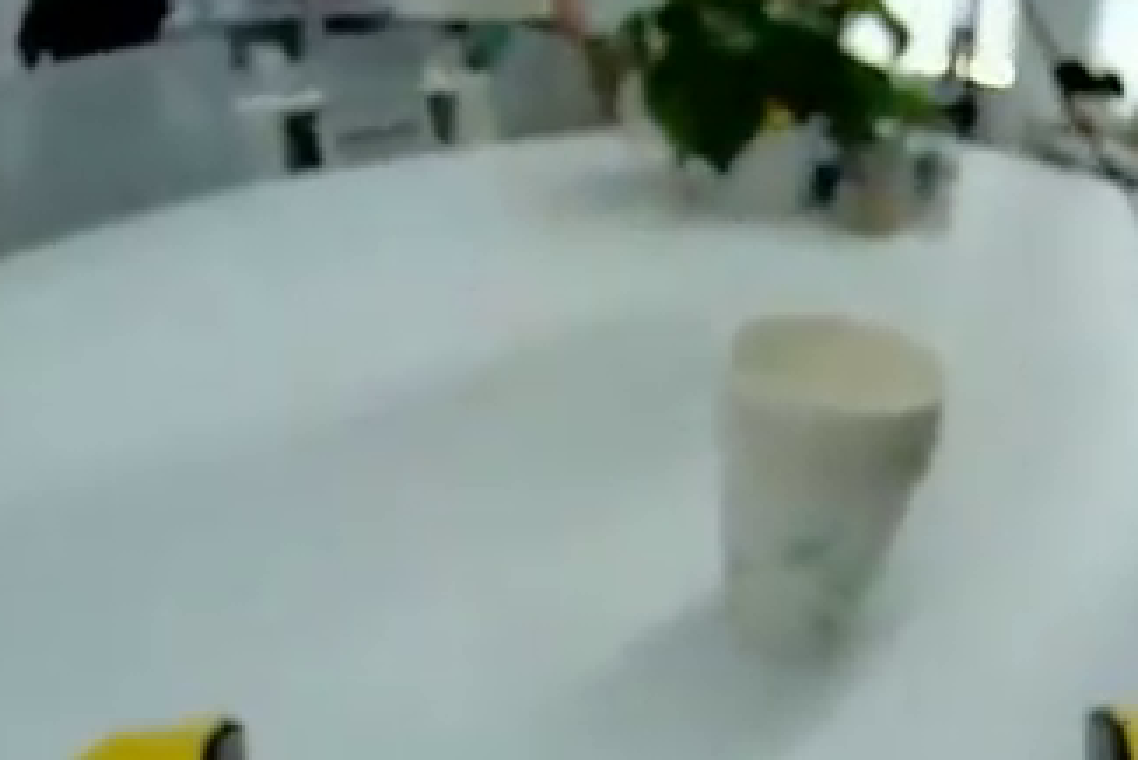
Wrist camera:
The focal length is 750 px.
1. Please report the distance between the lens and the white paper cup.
The camera's distance to the white paper cup comes out to 20.7 centimeters.
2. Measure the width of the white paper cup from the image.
The span of the white paper cup from edge to edge is 5.9 centimeters.
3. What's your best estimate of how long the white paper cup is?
The length of the white paper cup is about 12.0 centimeters.
